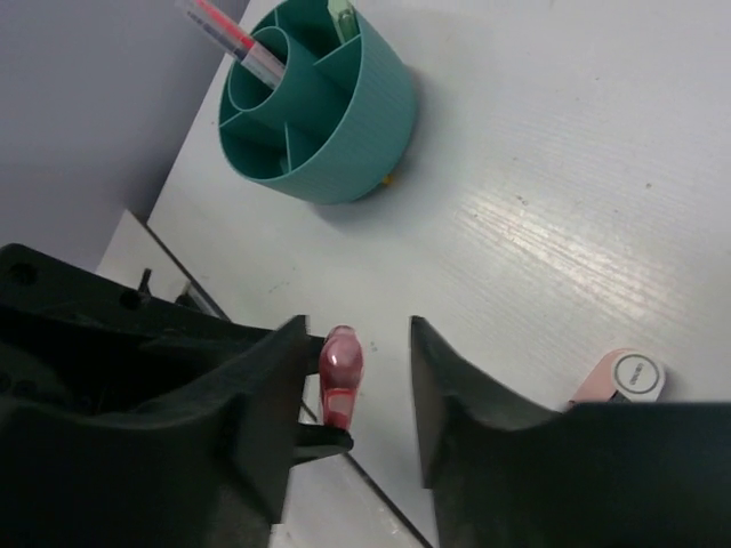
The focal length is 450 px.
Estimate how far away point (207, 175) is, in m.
0.531
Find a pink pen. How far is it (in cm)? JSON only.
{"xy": [340, 356], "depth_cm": 12.3}
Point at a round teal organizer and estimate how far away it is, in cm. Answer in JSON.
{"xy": [331, 96], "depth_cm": 33.1}
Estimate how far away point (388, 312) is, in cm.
36.2
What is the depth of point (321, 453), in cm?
15.9
